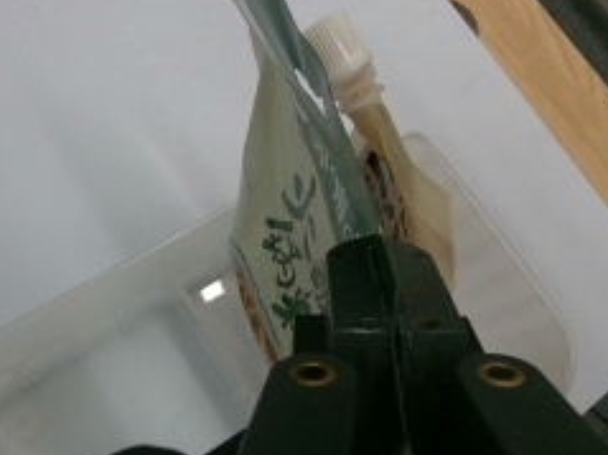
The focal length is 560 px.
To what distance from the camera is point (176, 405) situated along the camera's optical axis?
0.27 m

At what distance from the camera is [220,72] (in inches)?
13.14

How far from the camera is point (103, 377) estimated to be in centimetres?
26.5

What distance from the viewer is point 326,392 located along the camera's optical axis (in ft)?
0.22

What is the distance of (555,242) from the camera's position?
336 millimetres

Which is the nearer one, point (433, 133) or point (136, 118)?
point (136, 118)

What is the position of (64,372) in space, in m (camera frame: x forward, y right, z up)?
(0.263, -0.113, -0.069)

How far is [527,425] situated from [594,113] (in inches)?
15.87

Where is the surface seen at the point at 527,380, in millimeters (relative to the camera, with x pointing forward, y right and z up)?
(69, 29, -20)

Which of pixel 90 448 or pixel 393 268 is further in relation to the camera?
pixel 90 448

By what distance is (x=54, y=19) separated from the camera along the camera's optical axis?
12.90 inches

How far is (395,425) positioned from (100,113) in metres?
0.28

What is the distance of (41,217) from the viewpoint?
287 mm

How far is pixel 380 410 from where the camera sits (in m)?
0.08

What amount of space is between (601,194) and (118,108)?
0.32 metres

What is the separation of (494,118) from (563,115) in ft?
0.24

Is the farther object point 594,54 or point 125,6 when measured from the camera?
point 594,54
